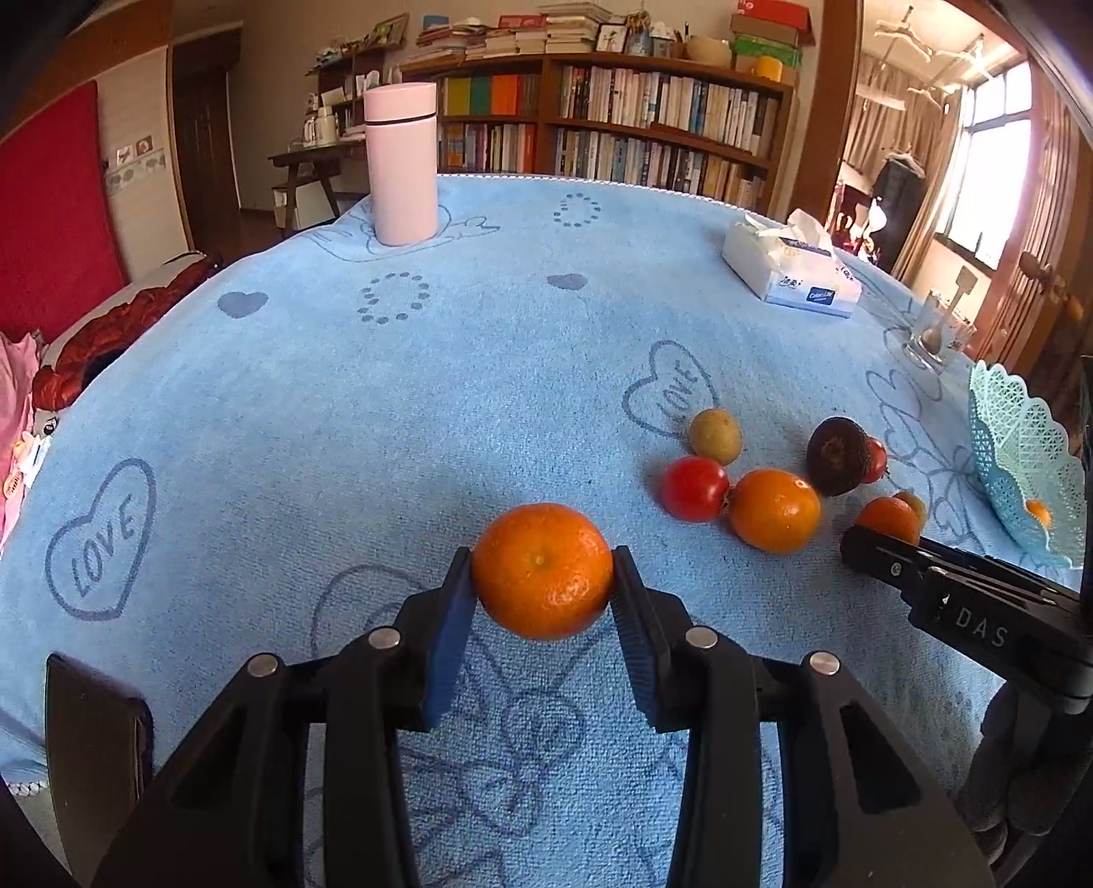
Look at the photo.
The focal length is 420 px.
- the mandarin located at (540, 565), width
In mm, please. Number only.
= 36
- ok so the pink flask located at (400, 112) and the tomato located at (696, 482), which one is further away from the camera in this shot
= pink flask
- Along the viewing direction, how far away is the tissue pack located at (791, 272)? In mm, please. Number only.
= 294
